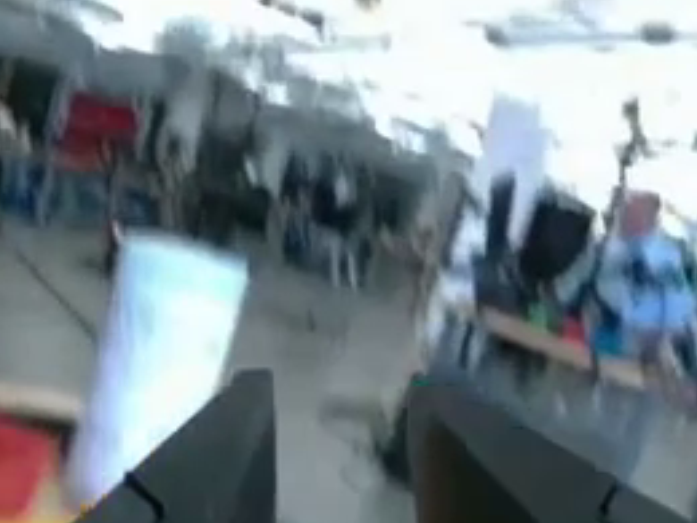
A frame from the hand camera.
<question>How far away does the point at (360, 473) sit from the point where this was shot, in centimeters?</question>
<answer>387.8</answer>
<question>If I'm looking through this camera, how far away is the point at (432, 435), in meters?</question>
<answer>0.095</answer>
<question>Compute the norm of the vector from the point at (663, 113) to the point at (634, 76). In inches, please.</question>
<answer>9.7</answer>
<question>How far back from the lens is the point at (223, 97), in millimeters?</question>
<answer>4727</answer>
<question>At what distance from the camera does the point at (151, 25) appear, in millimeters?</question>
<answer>4602</answer>
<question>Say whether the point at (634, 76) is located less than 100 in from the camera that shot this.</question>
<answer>No</answer>
